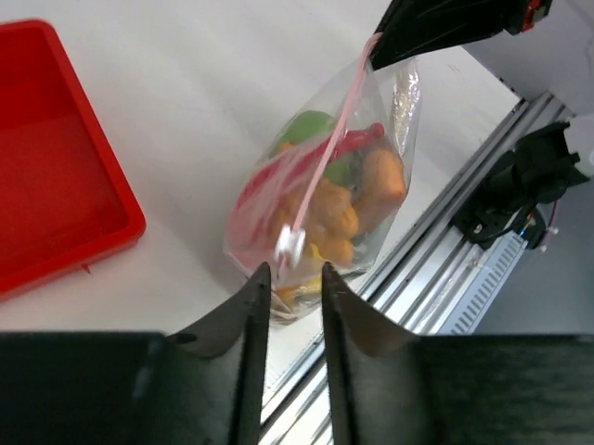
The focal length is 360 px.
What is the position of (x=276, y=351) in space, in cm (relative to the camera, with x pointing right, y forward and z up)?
(-2.8, 42.0, -14.7)

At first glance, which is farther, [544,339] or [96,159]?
[96,159]

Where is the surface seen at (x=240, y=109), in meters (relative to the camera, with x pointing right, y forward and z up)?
(-0.086, 0.521, 0.166)

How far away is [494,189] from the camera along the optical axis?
548mm

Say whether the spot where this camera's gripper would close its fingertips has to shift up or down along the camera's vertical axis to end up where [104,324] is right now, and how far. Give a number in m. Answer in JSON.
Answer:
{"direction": "down", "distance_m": 0.088}

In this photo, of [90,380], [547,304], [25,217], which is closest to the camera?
[90,380]

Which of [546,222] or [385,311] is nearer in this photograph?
[385,311]

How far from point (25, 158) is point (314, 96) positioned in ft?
1.265

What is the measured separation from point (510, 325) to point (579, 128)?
274mm

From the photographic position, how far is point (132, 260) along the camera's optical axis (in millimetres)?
413

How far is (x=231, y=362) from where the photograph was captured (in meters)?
0.064

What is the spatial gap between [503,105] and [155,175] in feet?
2.049

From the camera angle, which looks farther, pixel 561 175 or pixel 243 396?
pixel 561 175

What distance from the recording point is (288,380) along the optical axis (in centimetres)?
41.3

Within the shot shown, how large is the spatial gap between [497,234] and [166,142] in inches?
19.37

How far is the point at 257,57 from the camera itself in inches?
22.13

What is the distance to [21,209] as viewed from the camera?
40.1 cm

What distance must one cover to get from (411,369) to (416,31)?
0.731ft

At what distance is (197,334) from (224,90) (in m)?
0.507

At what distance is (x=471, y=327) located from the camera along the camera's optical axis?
49.3 cm

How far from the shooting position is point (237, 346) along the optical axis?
0.070 m

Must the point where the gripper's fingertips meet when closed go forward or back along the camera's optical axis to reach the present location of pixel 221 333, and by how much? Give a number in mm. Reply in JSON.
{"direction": "back", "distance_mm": 71}

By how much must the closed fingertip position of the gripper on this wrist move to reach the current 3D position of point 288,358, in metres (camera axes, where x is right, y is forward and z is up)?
(-0.012, 0.272, -0.137)

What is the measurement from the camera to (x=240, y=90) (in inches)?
20.96

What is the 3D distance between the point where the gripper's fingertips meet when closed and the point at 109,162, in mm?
305

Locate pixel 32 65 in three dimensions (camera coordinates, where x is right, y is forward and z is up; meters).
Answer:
(-0.312, 0.418, 0.186)

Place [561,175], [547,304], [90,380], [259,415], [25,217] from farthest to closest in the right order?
[547,304] → [561,175] → [25,217] → [259,415] → [90,380]
